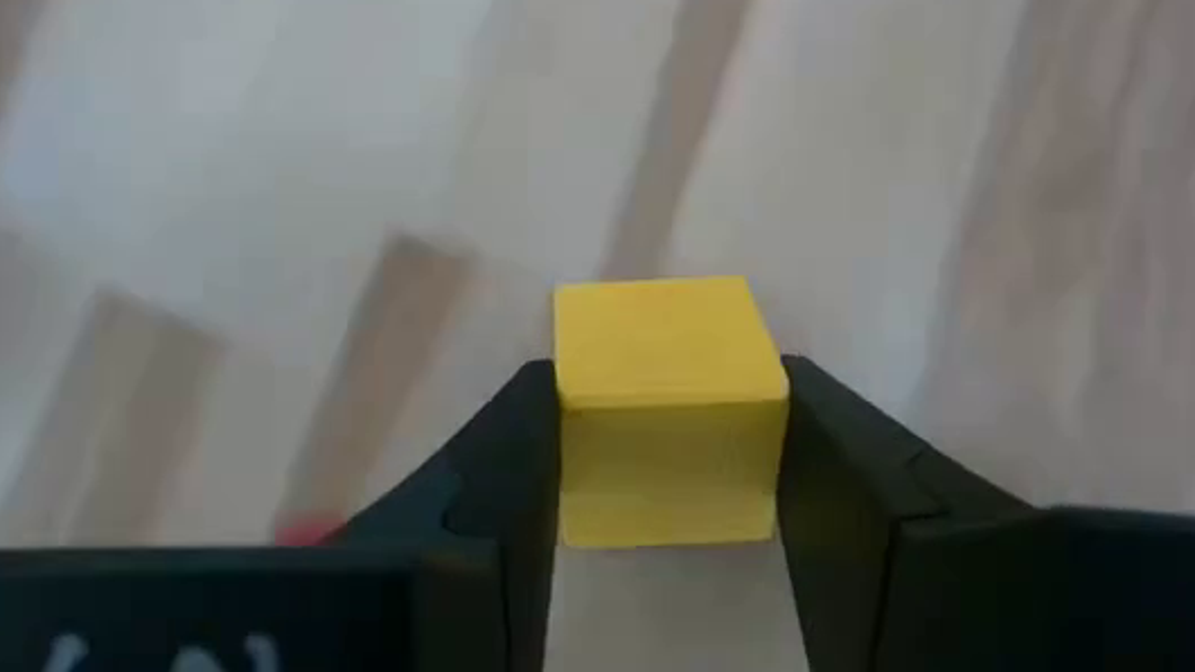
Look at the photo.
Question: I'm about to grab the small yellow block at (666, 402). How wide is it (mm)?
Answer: approx. 29 millimetres

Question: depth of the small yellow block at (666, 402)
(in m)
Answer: approx. 0.088 metres

